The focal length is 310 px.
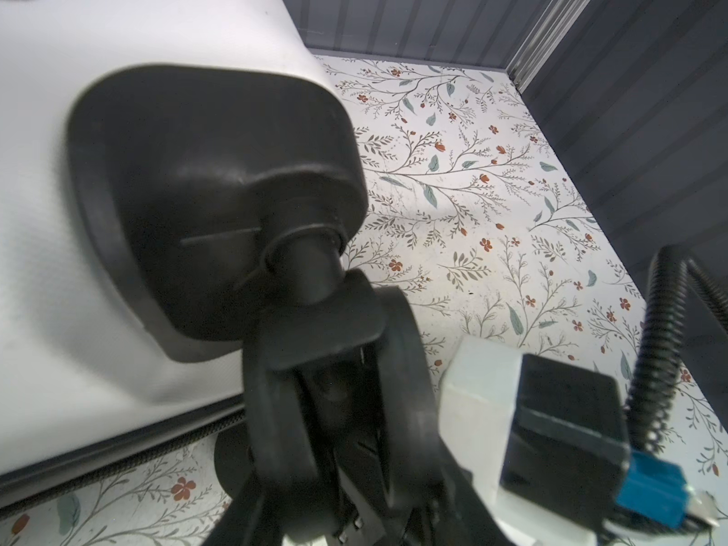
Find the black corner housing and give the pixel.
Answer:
(208, 198)

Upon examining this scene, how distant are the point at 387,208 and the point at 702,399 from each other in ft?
1.40

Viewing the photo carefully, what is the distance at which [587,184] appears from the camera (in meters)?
0.54

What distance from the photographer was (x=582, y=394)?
0.09 m

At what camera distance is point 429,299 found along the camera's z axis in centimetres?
33.0

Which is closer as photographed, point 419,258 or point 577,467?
point 577,467

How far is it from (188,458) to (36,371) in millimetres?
193

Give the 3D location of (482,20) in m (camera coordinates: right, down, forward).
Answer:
(0.198, -0.395, 0.520)

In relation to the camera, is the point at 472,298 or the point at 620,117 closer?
the point at 472,298

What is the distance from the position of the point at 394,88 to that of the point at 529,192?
0.25 metres

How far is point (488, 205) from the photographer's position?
16.30 inches

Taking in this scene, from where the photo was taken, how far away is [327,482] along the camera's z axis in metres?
0.06

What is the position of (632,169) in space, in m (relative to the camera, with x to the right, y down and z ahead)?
(0.403, -0.146, 0.475)

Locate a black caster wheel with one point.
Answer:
(405, 401)

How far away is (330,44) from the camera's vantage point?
0.49 m

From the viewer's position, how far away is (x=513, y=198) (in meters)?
0.43

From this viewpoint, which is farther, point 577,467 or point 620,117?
point 620,117

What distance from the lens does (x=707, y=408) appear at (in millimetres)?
369

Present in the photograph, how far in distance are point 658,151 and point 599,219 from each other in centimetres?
11.2
